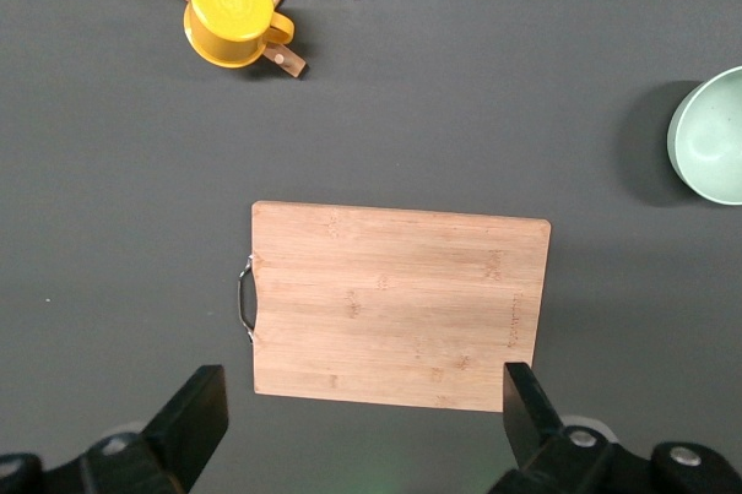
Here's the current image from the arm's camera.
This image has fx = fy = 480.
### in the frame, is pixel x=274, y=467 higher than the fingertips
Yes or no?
no

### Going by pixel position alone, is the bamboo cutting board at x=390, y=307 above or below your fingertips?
above

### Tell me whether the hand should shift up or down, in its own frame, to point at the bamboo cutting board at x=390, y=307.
down

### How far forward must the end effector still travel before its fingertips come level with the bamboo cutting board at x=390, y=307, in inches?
15.1 in

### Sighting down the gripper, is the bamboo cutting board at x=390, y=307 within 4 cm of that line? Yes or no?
no

